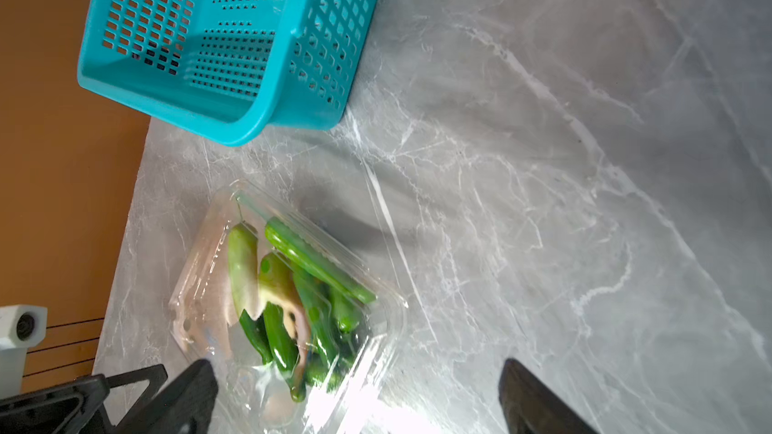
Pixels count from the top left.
> To look directly at the teal basket near x=229, y=23, should a person sharing the camera's viewpoint turn right or left? Return JSON.
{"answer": "left"}
> To approach the teal basket near x=229, y=23, should a gripper at the image's centre head left or right in the picture? Return JSON.
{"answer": "left"}
